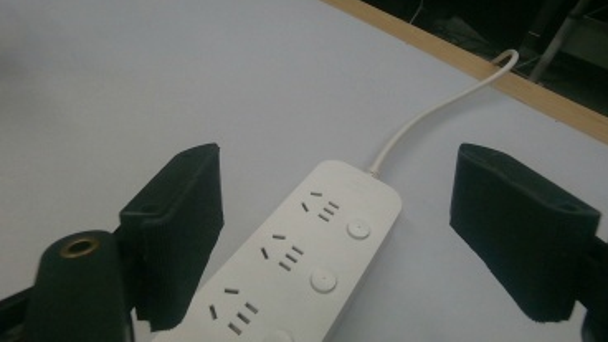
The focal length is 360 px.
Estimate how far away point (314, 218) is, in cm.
23.0
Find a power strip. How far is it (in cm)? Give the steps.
Position in the image: (275, 296)
Edges: (248, 240), (334, 322)
Size in the image = √((334 − 248)² + (322 − 240)²) = 119 px
Physical size ≈ 6.6 cm
Depth = focal length × physical size ÷ size in the image = 360 × 6.6 ÷ 119 = 20.0 cm
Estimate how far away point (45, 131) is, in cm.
30.6
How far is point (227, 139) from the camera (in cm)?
32.2
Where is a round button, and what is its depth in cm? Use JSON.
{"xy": [323, 280], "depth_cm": 20.0}
